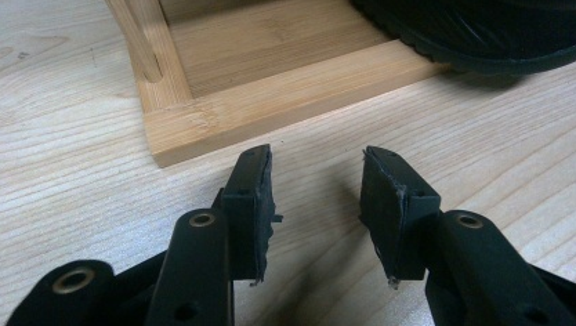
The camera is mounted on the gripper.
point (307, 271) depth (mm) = 97
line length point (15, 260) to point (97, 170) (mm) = 37
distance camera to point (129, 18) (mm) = 100
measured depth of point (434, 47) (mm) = 126
